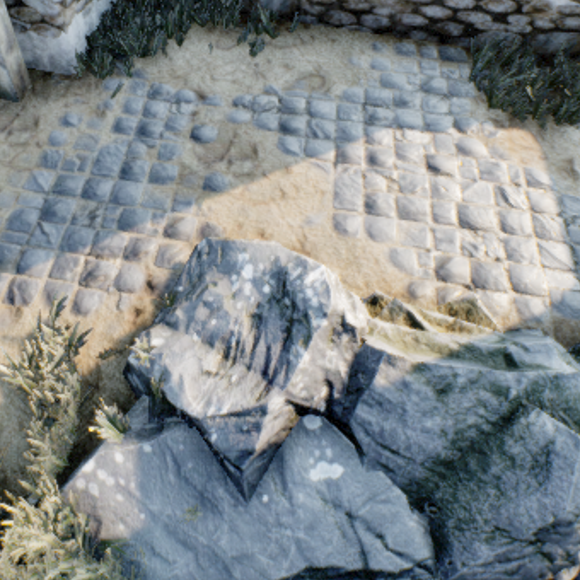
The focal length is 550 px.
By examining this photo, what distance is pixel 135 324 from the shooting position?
12.2 ft

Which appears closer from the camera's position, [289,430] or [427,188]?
[289,430]

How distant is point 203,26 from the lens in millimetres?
5300

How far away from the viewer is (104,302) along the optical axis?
3758 mm

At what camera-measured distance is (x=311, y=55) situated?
5.24 m

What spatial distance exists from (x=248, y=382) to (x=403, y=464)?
0.89 meters

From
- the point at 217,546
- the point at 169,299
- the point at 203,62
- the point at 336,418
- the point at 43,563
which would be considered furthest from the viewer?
the point at 203,62

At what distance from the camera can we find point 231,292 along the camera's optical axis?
351 cm

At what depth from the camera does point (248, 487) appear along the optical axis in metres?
2.98

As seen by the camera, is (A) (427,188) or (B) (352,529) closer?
(B) (352,529)

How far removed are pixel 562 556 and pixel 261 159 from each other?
3082mm

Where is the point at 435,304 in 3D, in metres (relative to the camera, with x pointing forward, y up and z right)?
(4.09, -0.06, 0.96)

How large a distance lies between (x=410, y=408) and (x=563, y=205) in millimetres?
2446

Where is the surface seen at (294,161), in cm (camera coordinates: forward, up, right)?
(456, 110, 2)

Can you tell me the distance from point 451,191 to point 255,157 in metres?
1.58

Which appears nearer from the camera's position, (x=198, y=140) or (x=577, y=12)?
(x=198, y=140)

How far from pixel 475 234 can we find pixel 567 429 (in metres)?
1.65

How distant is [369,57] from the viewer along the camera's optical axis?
17.4ft

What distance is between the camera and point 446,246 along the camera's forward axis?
433cm

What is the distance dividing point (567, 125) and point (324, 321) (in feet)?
11.0

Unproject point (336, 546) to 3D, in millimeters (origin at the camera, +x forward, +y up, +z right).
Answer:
(3049, -1219, 188)

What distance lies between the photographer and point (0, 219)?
3.95 metres

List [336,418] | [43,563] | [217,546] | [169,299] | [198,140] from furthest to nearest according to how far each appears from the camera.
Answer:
1. [198,140]
2. [169,299]
3. [336,418]
4. [217,546]
5. [43,563]
